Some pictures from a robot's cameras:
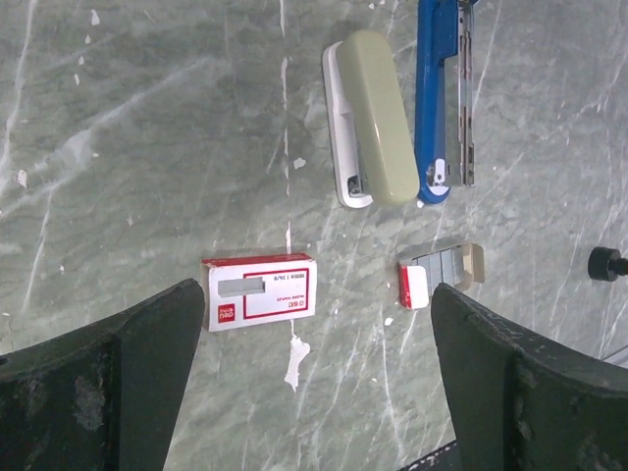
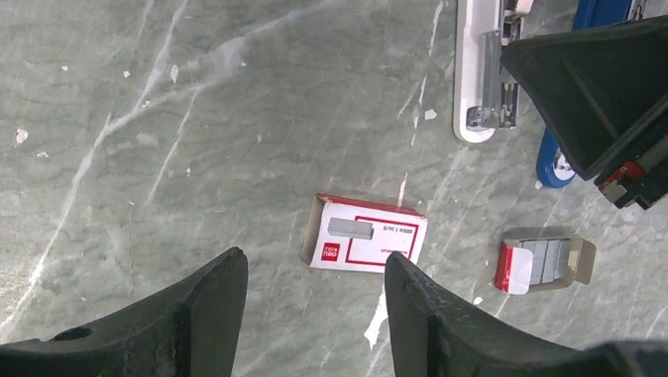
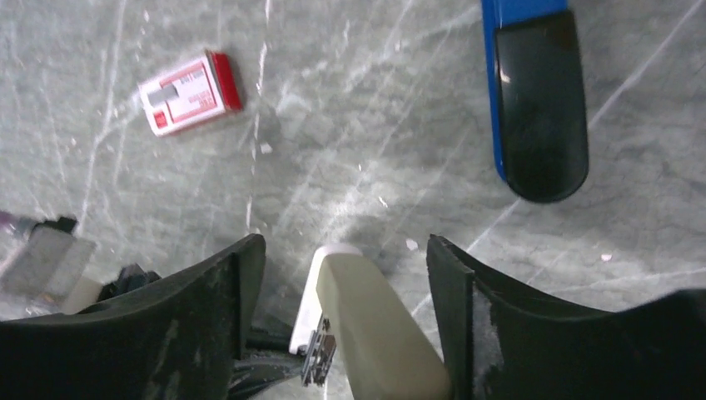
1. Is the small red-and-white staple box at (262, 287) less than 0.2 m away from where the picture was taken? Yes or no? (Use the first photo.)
No
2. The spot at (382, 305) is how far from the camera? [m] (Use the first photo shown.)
About 0.321 m
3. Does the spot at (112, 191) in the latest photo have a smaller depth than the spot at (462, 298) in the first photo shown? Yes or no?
No
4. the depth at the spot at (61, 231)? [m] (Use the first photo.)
About 0.207 m
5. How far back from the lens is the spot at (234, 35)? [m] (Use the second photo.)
About 0.204 m
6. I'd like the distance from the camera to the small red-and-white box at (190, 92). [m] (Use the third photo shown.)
About 0.230 m
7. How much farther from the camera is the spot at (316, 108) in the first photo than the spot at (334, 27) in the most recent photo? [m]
0.073 m
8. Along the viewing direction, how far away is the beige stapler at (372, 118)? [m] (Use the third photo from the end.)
About 0.243 m
